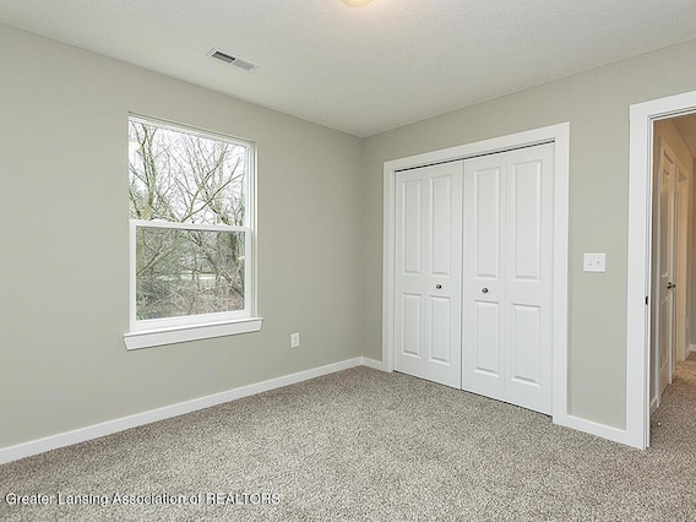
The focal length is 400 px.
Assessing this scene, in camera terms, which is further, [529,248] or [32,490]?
[529,248]

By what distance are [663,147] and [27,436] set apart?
15.4ft

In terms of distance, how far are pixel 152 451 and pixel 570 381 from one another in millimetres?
2728

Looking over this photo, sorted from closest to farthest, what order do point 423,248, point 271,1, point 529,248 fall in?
point 271,1 → point 529,248 → point 423,248

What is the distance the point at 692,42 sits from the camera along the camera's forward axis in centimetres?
225

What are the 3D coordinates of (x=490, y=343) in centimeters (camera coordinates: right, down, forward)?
(118, 68, 328)

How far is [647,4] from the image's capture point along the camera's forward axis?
6.38 ft

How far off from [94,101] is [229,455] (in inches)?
92.0

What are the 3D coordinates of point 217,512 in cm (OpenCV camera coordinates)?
(-59, 114, 183)

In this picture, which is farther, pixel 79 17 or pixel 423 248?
pixel 423 248

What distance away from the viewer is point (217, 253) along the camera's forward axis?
327 centimetres

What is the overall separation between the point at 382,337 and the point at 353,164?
183 centimetres

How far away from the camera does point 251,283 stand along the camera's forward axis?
11.3ft

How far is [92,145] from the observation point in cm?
257

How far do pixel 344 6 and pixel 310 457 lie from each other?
244 centimetres

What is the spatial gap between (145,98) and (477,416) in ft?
10.6

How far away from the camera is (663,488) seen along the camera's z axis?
1960 millimetres

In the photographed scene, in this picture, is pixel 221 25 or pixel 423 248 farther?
pixel 423 248

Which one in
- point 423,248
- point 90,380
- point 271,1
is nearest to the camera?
point 271,1

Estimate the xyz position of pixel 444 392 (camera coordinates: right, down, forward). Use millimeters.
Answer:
(821, 1122, 3393)

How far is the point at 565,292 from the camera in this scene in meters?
2.74

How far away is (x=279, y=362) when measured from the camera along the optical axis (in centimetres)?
360

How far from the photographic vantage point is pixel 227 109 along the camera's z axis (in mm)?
3213
